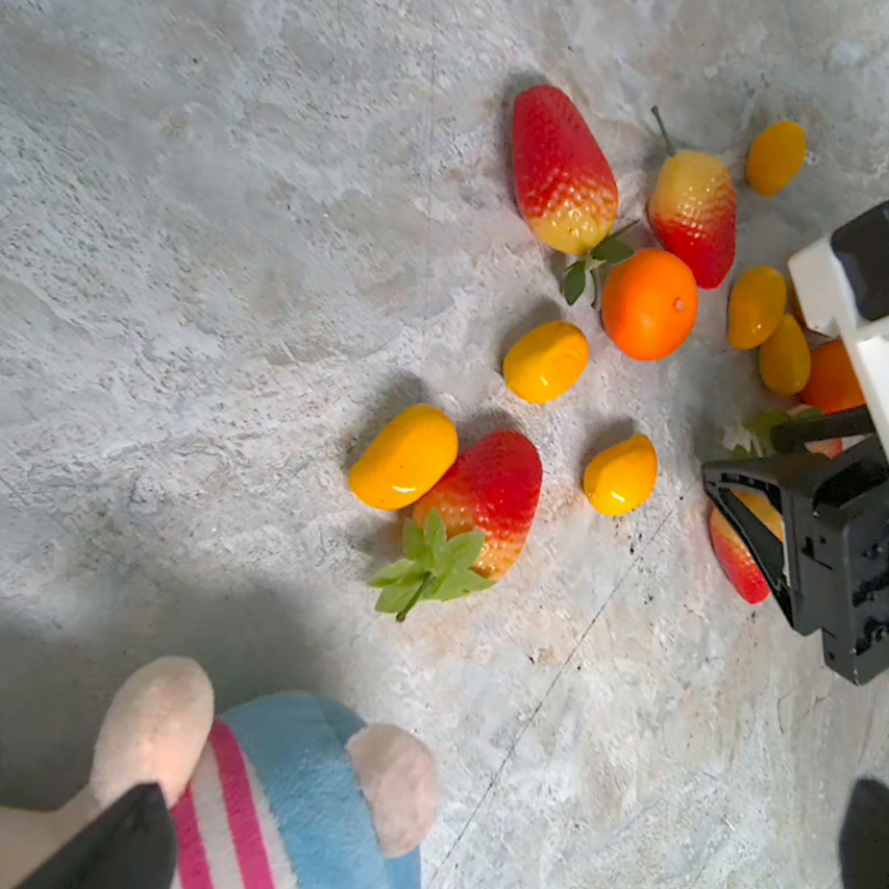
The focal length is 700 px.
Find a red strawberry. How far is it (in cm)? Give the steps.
Pixel: (568, 195)
Opposite edges: (518, 95), (594, 246)
Apparent size = √((594 − 518)² + (246 − 95)²) = 169 px
Real size ≈ 6.0 cm
Depth = focal length × real size / apparent size = 700 × 6.0 / 169 = 24.9 cm
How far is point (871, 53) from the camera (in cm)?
43.0
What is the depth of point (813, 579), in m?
0.249
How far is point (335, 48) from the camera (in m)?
0.235
